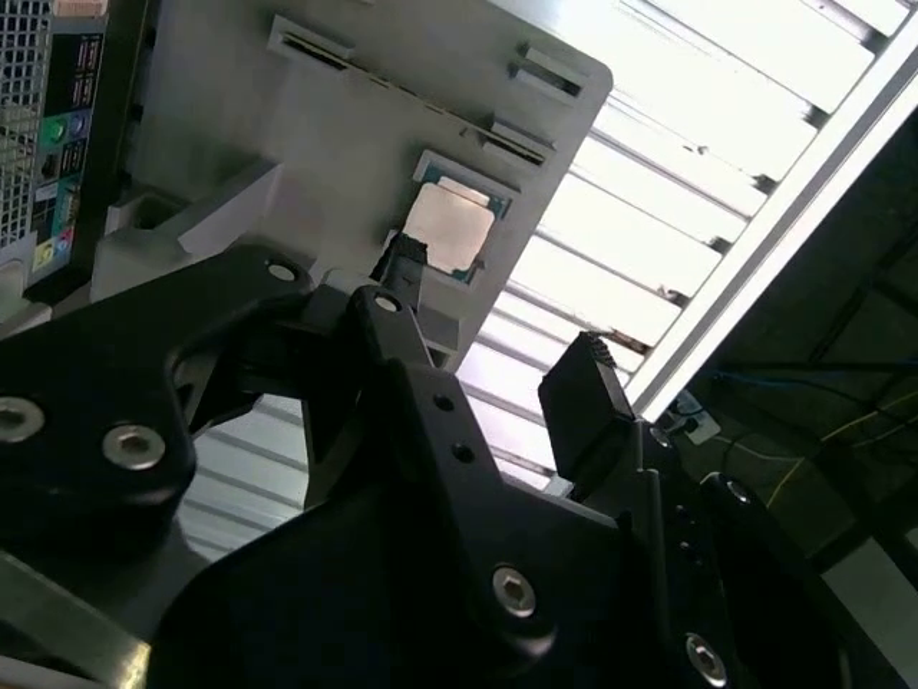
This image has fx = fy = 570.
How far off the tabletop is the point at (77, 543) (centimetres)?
28.4 cm.

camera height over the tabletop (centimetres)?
32.3 cm.

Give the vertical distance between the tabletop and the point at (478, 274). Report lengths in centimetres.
1.9 cm.

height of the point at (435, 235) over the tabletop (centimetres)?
2.3 cm.

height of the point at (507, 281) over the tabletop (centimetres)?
0.0 cm.

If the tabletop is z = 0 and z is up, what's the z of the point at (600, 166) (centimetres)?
0.0 cm.

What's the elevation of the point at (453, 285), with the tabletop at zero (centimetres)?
1.9 cm.

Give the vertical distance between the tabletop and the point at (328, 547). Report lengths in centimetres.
27.6 cm.

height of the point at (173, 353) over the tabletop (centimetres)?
25.6 cm.

